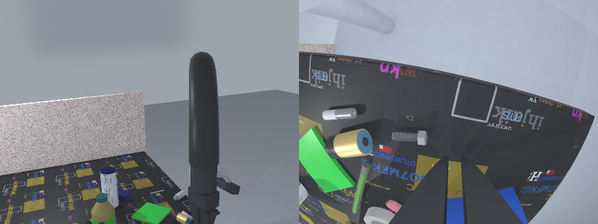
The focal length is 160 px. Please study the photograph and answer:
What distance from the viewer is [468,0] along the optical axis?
621 millimetres

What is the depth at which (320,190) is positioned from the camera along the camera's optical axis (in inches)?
7.50

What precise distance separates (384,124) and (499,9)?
78.7cm

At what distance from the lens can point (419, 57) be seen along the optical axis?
0.724 m

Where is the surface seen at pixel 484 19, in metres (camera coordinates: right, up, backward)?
(0.176, 0.453, -0.653)

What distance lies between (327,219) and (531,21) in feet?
3.686

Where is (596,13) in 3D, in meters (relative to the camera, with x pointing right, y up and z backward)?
(1.031, 0.673, -0.558)

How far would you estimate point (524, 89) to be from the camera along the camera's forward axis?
765mm

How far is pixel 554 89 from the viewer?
0.758 m

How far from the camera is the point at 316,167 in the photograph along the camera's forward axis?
0.161 metres

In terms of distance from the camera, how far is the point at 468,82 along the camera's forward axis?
4.93 inches

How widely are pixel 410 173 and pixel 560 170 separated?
19.1 centimetres

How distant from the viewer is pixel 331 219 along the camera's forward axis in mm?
232

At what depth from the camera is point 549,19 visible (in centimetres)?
62.4

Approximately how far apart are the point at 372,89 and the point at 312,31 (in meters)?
1.117

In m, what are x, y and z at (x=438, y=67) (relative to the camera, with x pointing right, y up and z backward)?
(-0.050, 0.218, -0.740)
